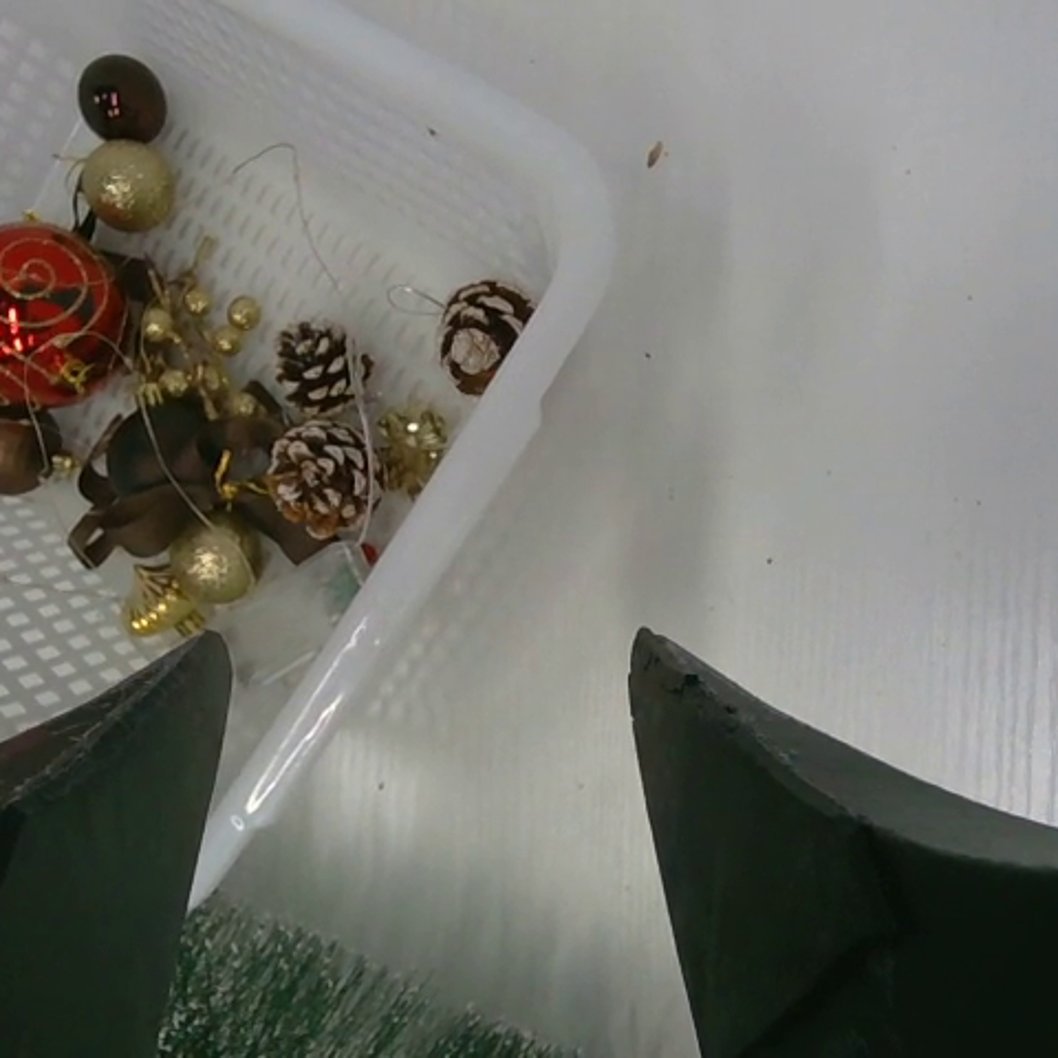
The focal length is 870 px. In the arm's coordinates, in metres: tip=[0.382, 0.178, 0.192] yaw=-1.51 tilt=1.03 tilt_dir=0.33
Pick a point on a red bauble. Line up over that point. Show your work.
Red bauble: at (27, 303)
Going straight down, the gripper lands at: (633, 640)
Gap right in the picture: about -0.215 m
Gap up in the picture: about 0.126 m
Picture right, in the arm's axes = (cos(yaw), sin(yaw)) = (cos(-1.51), sin(-1.51)) = (0.061, -0.998)
Picture up, in the arm's axes = (-sin(yaw), cos(yaw)) = (0.998, 0.061)
Move = gap right * picture right + gap up * picture up = -0.215 * (0.061, -0.998) + 0.126 * (0.998, 0.061) = (0.113, 0.222) m
New position = tip + move = (0.382, 0.178) + (0.113, 0.222) = (0.495, 0.400) m
Distance to move = sqrt(0.113^2 + 0.222^2) = 0.249 m
Lined up already (within 0.02 m)? 0.249 >= 0.02, so no
